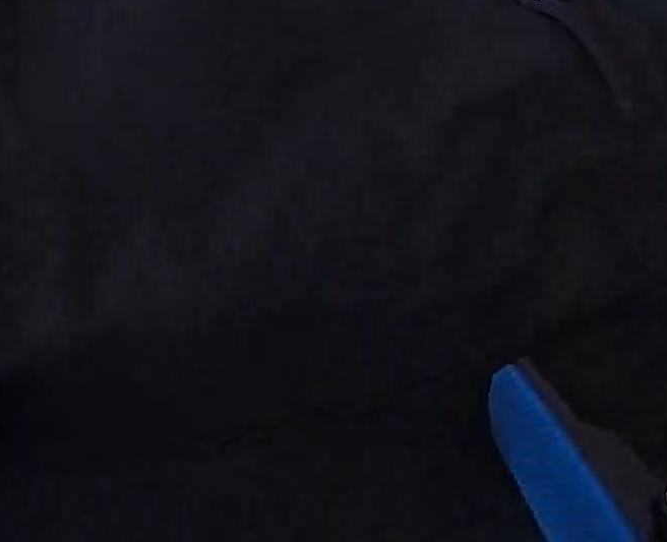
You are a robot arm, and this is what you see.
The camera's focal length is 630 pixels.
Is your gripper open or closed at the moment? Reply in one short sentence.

I can't tell from this view whether it's open or closed.

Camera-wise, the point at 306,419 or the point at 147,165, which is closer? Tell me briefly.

The point at 306,419, I think.

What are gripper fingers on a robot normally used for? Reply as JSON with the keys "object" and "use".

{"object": "gripper fingers", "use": "grasping and holding objects"}

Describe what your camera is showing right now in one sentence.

The view is very dark and mostly filled by what looks like black fabric with faint creases, with a bright blue, round-tipped piece reaching in from the lower right.

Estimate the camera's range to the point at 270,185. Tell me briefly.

Estimated at 13.6 cm.

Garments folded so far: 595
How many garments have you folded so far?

595 garments

